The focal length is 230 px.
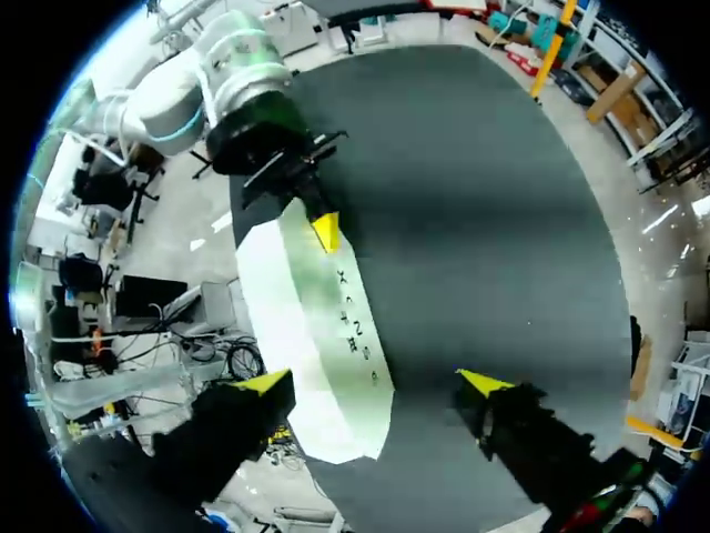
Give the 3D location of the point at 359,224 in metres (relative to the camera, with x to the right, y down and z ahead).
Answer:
(-0.017, -0.089, 0.339)

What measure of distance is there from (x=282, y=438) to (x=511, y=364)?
134.5 centimetres

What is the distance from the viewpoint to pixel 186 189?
1.413 meters

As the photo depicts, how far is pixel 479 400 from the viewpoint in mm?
75

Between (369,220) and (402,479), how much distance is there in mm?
435

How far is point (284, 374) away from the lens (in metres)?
0.093

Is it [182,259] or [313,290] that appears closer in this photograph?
[313,290]

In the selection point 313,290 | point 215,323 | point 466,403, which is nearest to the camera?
point 466,403

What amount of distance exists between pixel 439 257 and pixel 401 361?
157mm

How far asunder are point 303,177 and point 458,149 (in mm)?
277

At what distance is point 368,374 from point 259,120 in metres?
0.246

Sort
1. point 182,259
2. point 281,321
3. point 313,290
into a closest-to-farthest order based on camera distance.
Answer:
point 281,321, point 313,290, point 182,259

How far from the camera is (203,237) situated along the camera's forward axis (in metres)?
1.304

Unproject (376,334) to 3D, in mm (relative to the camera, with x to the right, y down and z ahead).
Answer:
(7, 65, 298)

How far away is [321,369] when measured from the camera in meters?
0.150

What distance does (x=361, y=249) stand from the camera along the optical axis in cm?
33.5

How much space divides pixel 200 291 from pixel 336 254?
3.307ft

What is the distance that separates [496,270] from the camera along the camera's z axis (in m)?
0.304

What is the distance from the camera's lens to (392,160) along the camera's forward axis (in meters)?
0.341

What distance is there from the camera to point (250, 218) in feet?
1.220

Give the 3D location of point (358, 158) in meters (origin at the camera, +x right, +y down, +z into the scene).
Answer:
(-0.021, -0.212, 0.349)

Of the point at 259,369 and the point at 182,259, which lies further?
the point at 182,259

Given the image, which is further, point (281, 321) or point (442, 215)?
point (442, 215)
